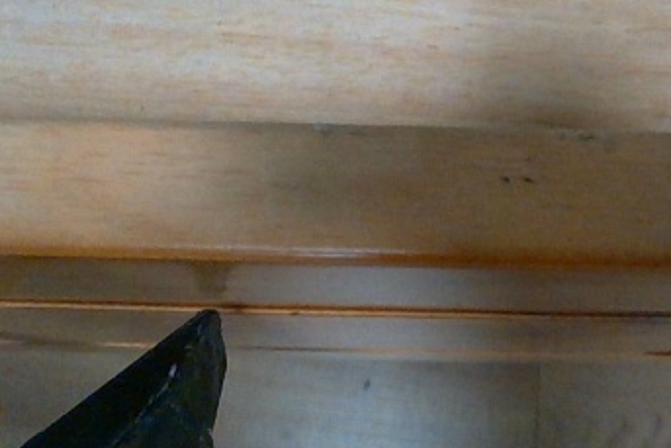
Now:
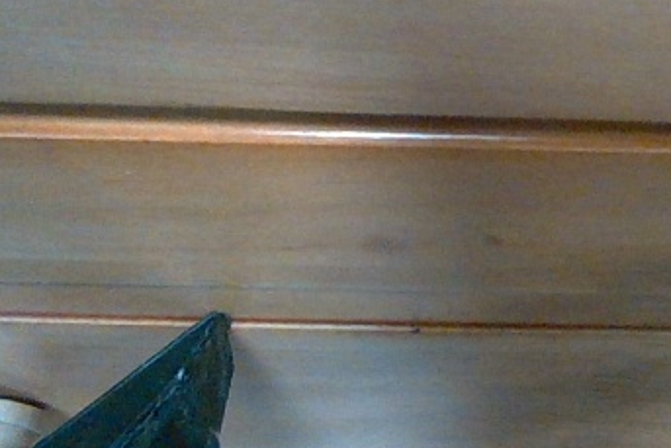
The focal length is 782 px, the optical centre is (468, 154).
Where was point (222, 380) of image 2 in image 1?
on the gripper
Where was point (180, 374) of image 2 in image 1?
on the gripper
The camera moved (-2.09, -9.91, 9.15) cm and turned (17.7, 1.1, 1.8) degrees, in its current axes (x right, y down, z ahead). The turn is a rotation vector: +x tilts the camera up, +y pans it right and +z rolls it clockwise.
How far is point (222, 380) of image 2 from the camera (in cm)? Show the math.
Match in image 1: it moves with the camera, so can't triangulate
Estimated depth ~ 9.4 cm
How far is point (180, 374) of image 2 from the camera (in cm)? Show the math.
Match in image 1: it moves with the camera, so can't triangulate
Estimated depth ~ 8.2 cm
